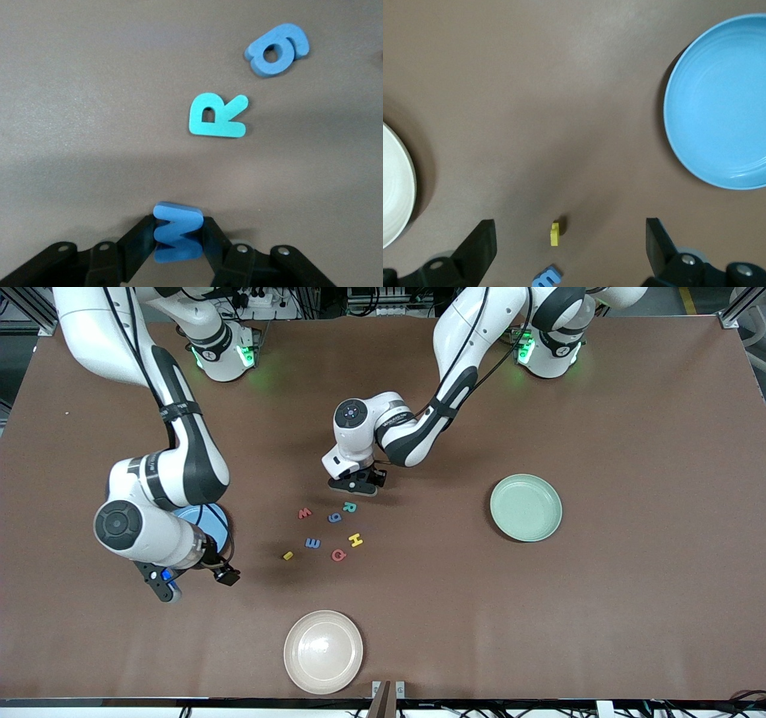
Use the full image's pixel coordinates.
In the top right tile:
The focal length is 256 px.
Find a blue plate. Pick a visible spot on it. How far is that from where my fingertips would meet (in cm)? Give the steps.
Where the fingertips would meet: pixel (571, 222), depth: about 16.4 cm
Blue plate: pixel (734, 99), depth: about 30.6 cm
Forward = object depth - fingertip depth = 30.6 - 16.4 = 14.2 cm
Right of the fingertips: about 18.8 cm
Down from the fingertips: about -9.7 cm
Distance = sqrt(forward^2 + right^2 + down^2) = sqrt(14.2^2 + 18.8^2 + (-9.7)^2) = 25.5 cm
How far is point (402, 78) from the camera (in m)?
0.298
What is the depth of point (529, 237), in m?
0.332
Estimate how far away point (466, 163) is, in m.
0.315
